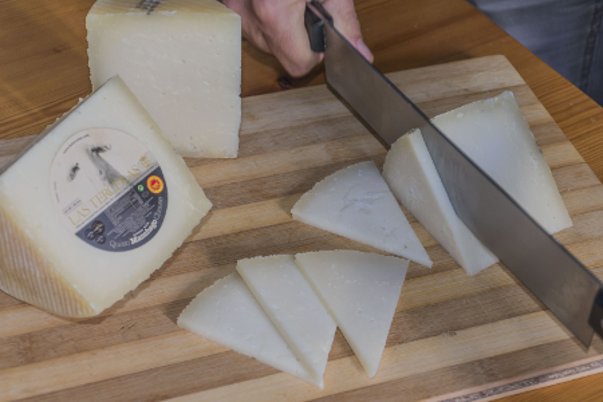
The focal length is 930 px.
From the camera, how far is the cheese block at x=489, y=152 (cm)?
64.3 centimetres
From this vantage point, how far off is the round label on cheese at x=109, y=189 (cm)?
60.4 centimetres
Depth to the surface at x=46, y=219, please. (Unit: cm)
57.5 centimetres
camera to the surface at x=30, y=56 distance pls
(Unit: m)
0.779 metres
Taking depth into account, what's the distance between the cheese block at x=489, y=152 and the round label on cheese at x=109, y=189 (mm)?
260 millimetres
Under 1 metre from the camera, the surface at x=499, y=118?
yep
